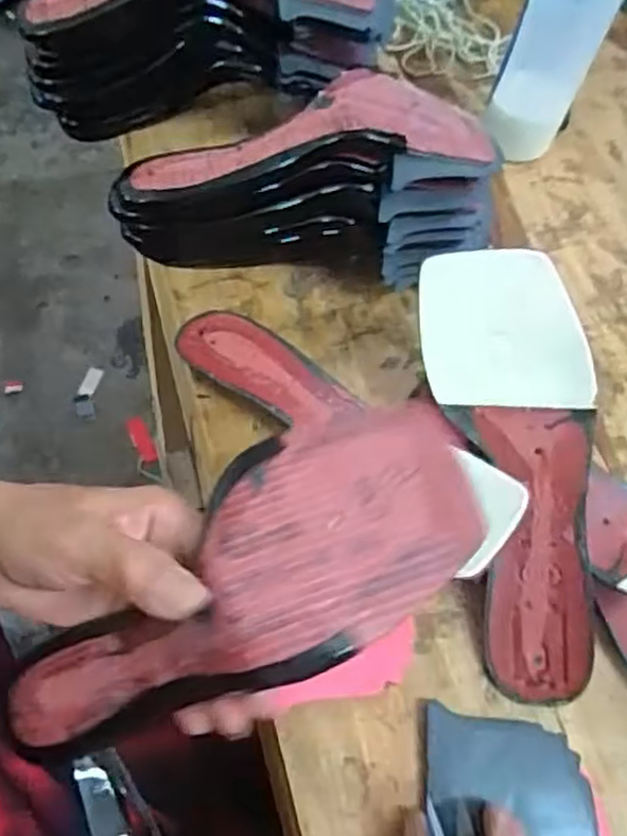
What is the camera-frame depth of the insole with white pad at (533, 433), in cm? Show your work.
Edges: (486, 248), (576, 696)
Real size across the line of sight ≈ 24.8 cm
Apparent size = sqrt((576 - 486)^2 + (696 - 248)^2) = 457 px
Focal length ≈ 730 px
Depth = focal length * real size / apparent size = 730 * 24.8 / 457 = 39.6 cm
